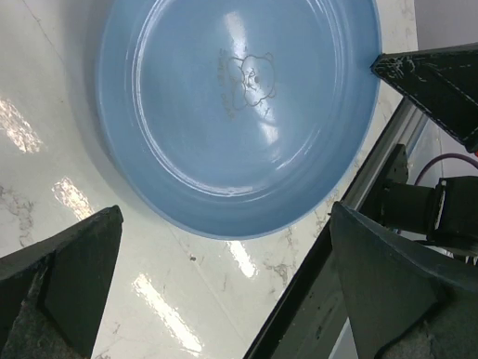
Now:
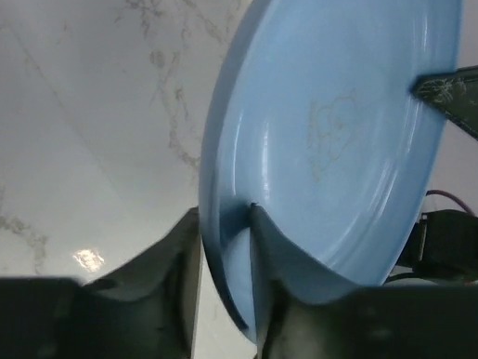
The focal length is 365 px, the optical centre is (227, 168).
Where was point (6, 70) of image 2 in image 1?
out of view
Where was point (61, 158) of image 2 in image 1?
[48, 107]
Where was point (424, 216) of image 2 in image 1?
[443, 181]
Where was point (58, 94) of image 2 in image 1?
[40, 23]
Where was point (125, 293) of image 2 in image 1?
on the gripper
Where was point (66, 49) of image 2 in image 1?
out of view
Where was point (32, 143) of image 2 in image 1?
[9, 86]
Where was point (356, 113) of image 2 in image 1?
moved
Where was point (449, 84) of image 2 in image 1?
moved
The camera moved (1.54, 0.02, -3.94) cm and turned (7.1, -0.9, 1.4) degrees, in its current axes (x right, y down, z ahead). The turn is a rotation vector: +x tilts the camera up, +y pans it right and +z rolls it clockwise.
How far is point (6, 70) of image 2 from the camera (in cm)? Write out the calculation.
Same point in image 1: out of view, so can't triangulate
Depth by eye ≈ 19.5 cm
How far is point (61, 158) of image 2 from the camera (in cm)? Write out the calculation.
Same point in image 1: (48, 107)
Lens distortion: small
With the camera's turn undone = (48, 107) rotated by (-7.1, 0.9, -1.4) degrees = (56, 157)
Disparity in x = 56 - 61 = -5 px, too small to triangulate
Depth by eye ≈ 21.6 cm
